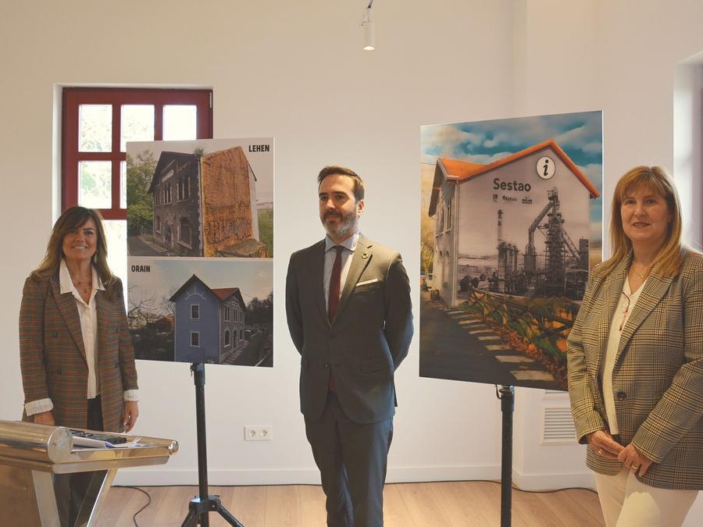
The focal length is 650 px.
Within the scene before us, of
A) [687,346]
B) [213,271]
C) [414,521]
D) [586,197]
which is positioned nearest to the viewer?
[687,346]

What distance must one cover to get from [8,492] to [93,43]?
390cm

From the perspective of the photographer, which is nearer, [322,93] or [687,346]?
[687,346]

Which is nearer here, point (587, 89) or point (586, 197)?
point (586, 197)

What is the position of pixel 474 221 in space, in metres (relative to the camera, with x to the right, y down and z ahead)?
(0.51, -0.17, 2.70)

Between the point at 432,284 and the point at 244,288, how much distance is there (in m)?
0.89

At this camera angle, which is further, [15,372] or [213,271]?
[15,372]

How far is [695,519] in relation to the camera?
323 cm

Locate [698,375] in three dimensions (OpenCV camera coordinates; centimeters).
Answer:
(105, 34, 198)

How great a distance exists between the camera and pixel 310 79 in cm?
428

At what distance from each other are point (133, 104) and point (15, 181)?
35.4 inches

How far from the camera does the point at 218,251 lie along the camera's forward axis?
3.12 meters

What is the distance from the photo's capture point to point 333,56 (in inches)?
169

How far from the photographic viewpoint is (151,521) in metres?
3.67

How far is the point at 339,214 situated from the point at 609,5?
2515 mm

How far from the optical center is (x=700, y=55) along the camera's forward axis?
3.23 m

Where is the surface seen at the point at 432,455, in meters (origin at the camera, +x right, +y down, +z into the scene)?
(0.54, 1.28, 4.37)

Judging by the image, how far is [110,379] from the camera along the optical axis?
277 centimetres

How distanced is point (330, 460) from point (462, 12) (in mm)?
3099

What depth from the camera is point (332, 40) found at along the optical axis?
169 inches

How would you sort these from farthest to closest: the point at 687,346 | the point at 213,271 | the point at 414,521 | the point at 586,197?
the point at 414,521, the point at 213,271, the point at 586,197, the point at 687,346

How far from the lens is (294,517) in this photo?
3748 mm

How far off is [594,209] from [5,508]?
2194 millimetres
